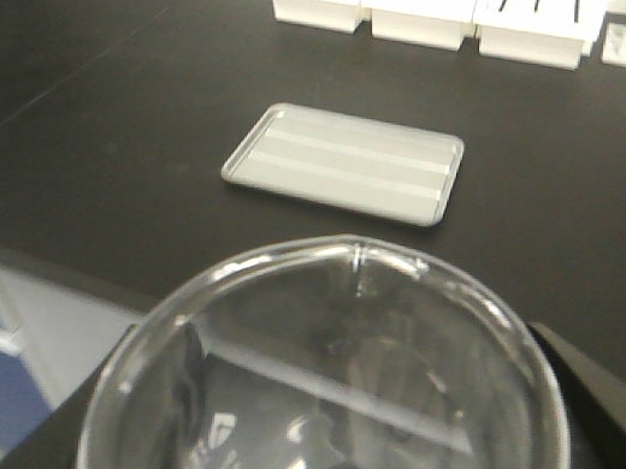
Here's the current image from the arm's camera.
Input: How much farther than point (436, 297) is point (525, 162) from the camera?
1: 12.3 in 2: 20.7 in 3: 59.3 in 4: 35.1 in
Output: 2
Input: How much farther than point (78, 408) is point (372, 110) from the camera?
1: 108.5 in 2: 11.8 in 3: 51.7 in 4: 24.7 in
Output: 4
Input: How much farther than point (212, 213) is point (0, 111) from the camera?
1: 5.8 in 2: 2.1 in 3: 3.5 in
Output: 1
